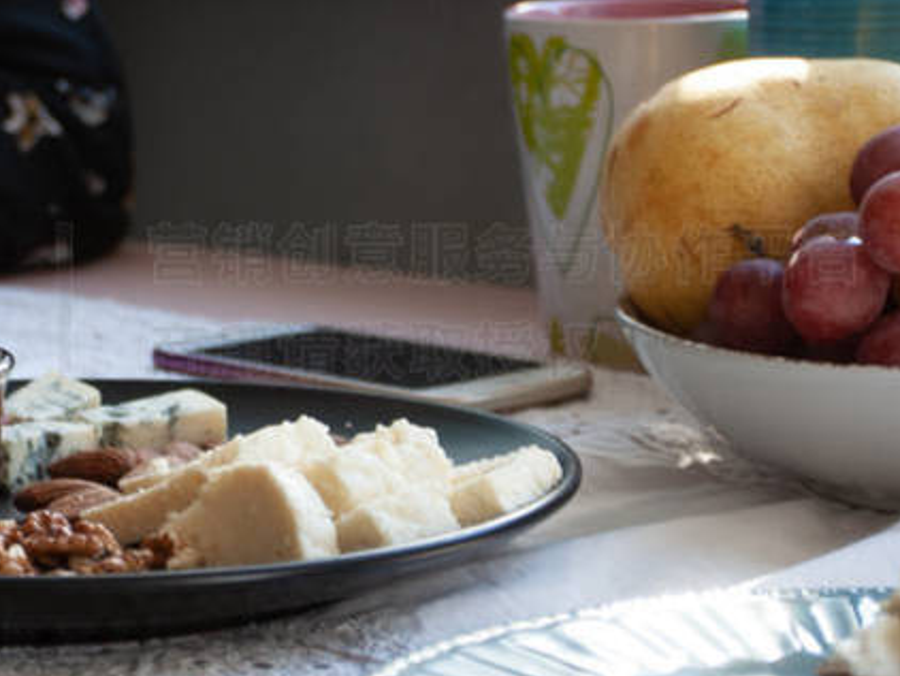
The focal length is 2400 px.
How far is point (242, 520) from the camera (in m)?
0.73
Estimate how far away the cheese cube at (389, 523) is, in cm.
74.8
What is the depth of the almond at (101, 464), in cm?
86.8
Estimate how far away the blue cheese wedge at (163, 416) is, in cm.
91.5
